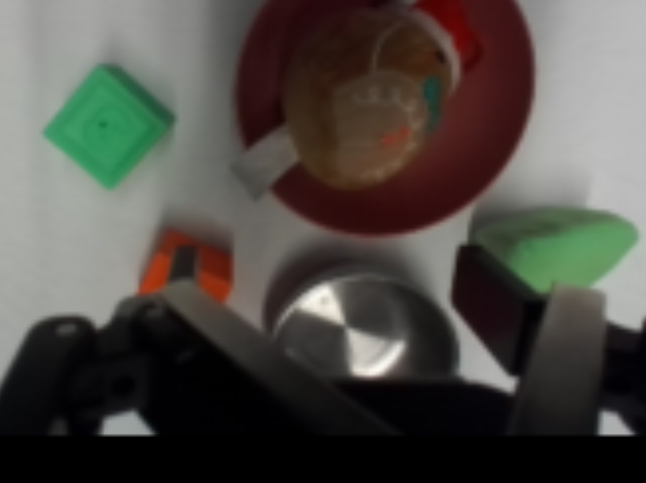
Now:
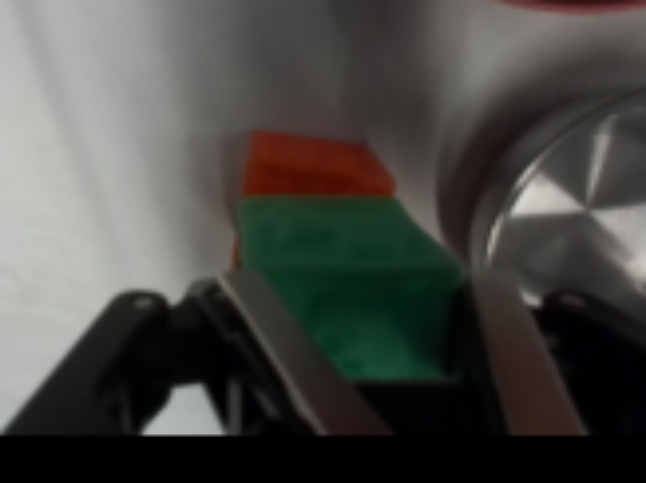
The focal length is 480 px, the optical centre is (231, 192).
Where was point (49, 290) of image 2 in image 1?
[4, 293]
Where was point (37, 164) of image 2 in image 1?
[26, 211]
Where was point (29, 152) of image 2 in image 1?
[23, 203]
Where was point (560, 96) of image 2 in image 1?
[342, 258]
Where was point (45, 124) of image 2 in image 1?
[40, 189]
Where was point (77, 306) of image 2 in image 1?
[20, 309]
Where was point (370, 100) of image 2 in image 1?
[240, 231]
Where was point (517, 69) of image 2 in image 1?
[322, 237]
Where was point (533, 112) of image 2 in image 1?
[326, 263]
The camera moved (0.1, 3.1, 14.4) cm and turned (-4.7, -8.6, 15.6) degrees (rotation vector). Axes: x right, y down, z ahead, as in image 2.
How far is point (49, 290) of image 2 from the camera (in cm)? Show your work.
In image 1: (4, 293)
Lens distortion: small
With the camera's turn undone = (4, 293) rotated by (4.7, 8.6, -15.6) degrees = (116, 293)
Parallax in x = 116 - 49 = 67 px
Pixels from centre = 116 - 231 = -115 px
Depth = (focal length · move right - pixels from centre · move ahead) / parallax = (480 · 0.1 - (-115) · 14.4) / 67 = (48 - (-1656)) / 67 = 1704 / 67 = 25.4 cm
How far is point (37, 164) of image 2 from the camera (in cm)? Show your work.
In image 1: (26, 211)
Lens distortion: small
With the camera's turn undone = (26, 211) rotated by (4.7, 8.6, -15.6) degrees = (113, 214)
Parallax in x = 113 - 37 = 76 px
Pixels from centre = 113 - 231 = -118 px
Depth = (focal length · move right - pixels from centre · move ahead) / parallax = (480 · 0.1 - (-118) · 14.4) / 76 = (48 - (-1699.2)) / 76 = 1747.2 / 76 = 23.0 cm
